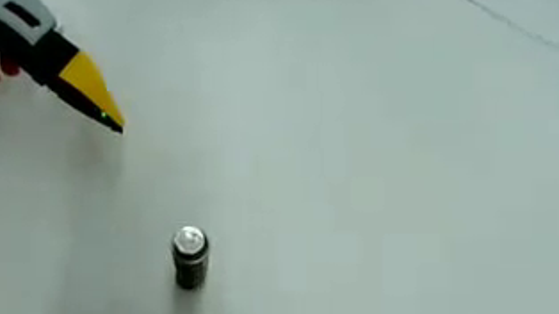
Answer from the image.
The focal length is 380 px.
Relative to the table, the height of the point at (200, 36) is 0.0 cm.
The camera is 19.6 cm above the table.
